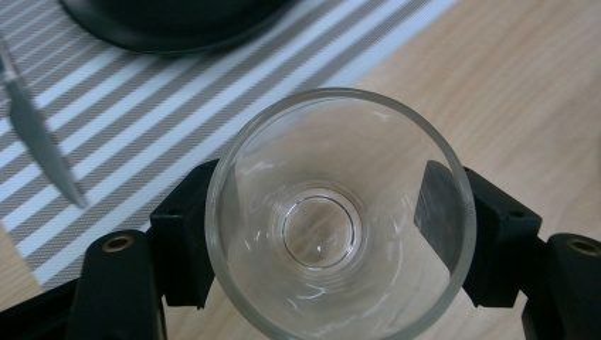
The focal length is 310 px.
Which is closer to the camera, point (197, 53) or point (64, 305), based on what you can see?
point (64, 305)

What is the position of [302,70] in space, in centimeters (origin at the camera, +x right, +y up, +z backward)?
(0.2, 7.7, -23.5)

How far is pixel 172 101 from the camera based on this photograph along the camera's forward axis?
23.0cm

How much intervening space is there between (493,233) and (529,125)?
0.20 metres

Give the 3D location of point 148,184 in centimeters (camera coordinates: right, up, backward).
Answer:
(-10.7, -1.0, -21.5)

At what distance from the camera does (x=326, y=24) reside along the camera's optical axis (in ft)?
0.80

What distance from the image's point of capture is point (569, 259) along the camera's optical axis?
0.06m

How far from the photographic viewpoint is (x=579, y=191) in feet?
0.69

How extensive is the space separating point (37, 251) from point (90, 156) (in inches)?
2.79

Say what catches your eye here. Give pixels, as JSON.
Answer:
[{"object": "glass", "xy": [339, 213]}]

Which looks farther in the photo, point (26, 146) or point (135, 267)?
point (26, 146)

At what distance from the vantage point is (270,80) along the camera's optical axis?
0.23m

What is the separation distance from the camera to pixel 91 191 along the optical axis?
0.703 ft

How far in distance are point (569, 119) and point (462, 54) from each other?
0.291 feet

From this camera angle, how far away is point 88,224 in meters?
0.21

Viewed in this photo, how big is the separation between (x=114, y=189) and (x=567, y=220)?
31.1cm

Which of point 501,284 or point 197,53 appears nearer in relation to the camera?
point 501,284

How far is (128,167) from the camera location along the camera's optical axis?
218 millimetres
